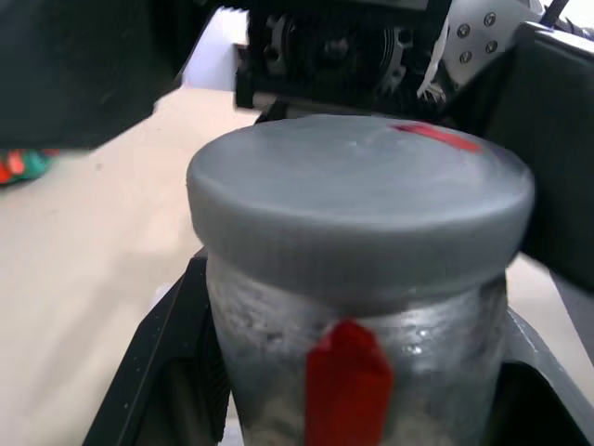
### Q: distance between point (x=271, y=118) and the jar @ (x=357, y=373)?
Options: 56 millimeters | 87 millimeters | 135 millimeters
87 millimeters

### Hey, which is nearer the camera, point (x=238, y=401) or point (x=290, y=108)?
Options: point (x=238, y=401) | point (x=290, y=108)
point (x=238, y=401)

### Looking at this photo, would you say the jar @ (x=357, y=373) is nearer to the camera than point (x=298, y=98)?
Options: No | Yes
Yes

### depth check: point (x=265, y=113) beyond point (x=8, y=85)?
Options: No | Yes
Yes

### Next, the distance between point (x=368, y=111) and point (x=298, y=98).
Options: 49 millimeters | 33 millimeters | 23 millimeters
23 millimeters

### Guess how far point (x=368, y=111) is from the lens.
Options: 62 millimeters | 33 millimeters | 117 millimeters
117 millimeters

